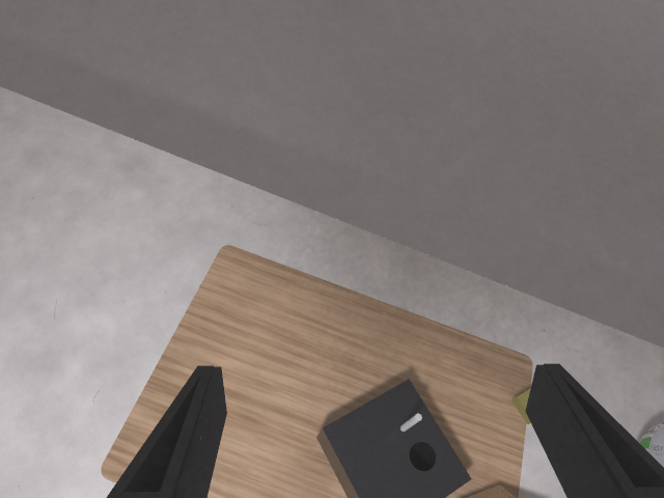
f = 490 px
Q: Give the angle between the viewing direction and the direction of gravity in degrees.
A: 32°
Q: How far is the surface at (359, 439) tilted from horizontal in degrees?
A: 0°
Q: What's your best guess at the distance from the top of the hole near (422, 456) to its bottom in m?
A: 0.04 m
